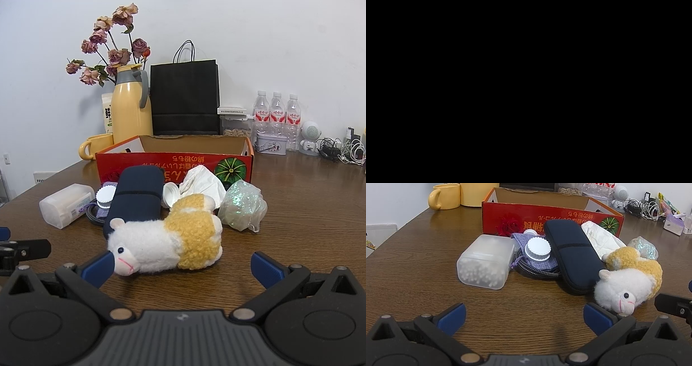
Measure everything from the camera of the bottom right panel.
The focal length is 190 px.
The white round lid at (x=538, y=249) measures 39 millimetres across.
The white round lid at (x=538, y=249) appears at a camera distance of 278 millimetres.
